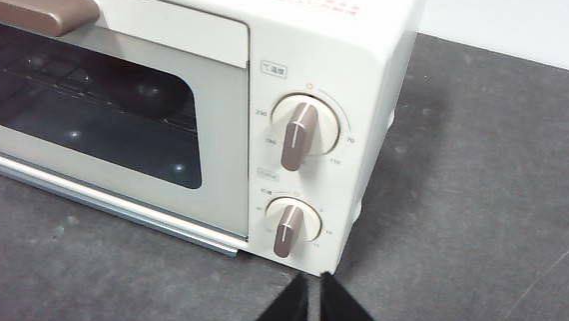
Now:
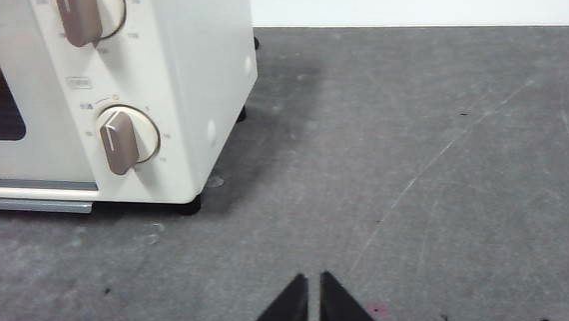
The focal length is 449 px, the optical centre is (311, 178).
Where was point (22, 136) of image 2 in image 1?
[196, 187]
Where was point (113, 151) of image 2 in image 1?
[282, 242]
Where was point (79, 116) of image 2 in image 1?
[256, 195]
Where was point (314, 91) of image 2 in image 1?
[439, 136]
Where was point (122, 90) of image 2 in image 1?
[304, 191]
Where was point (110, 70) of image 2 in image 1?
[300, 176]
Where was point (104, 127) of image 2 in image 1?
[282, 225]
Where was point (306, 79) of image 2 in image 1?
[432, 116]
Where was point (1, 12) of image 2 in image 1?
[217, 105]
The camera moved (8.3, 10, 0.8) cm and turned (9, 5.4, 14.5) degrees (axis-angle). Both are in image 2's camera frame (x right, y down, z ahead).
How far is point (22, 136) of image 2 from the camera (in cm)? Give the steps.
Same point in image 1: (196, 187)
Lens distortion: small
Corrected for the turn = (196, 187) rotated by (-9, -5.4, -14.5) degrees = (163, 295)
Shift in y = 295 - 136 = 159 px
Pixels from centre = 295 - 178 = 117 px
Depth = (focal length * move down - pixels from centre * move ahead) / shift = (449 * 10 - 117 * 0.8) / 159 = (4490 - 93.6) / 159 = 4396.4 / 159 = 27.7 cm
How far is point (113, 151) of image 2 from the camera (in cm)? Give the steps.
Same point in image 1: (282, 242)
Lens distortion: small
Corrected for the turn = (282, 242) rotated by (-9, -5.4, -14.5) degrees = (265, 328)
Shift in y = 328 - 151 = 177 px
Pixels from centre = 328 - 178 = 150 px
Depth = (focal length * move down - pixels from centre * move ahead) / shift = (449 * 10 - 150 * 0.8) / 177 = (4490 - 120) / 177 = 4370 / 177 = 24.7 cm
